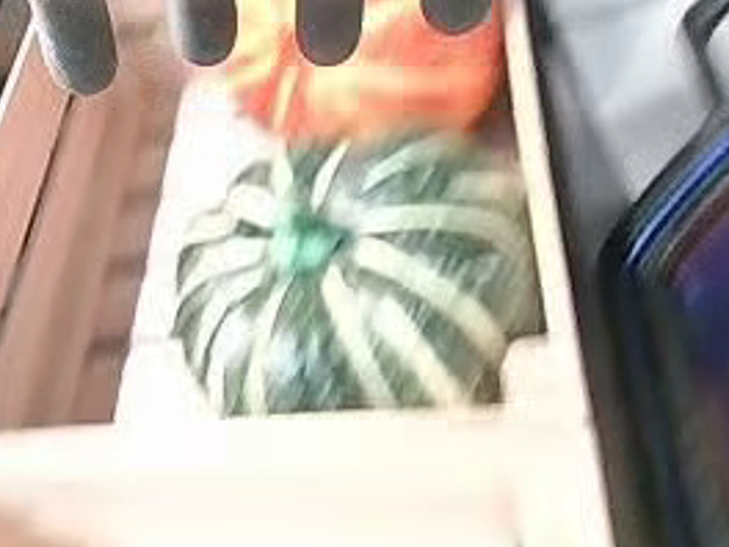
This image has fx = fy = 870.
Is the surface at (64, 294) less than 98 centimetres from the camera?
yes
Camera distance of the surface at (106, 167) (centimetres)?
76.7 centimetres
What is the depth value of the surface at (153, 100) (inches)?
32.1 inches
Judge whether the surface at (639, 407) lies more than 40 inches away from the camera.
no
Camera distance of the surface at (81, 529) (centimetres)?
52.9 centimetres
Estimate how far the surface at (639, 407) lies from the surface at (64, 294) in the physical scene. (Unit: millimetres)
428 millimetres
